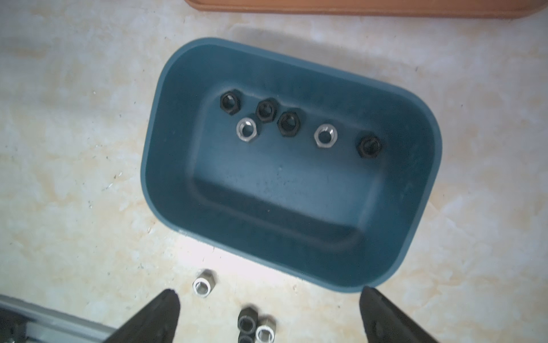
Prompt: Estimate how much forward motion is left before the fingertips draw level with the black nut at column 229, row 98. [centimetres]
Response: Roughly 17.6 cm.

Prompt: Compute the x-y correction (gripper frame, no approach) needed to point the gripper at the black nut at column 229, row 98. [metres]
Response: Go 0.050 m to the left and 0.069 m up.

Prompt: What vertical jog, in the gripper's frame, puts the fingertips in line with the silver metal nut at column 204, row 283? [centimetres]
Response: You'd move 13.9 cm down.

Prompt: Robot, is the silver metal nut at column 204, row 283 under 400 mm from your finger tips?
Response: yes

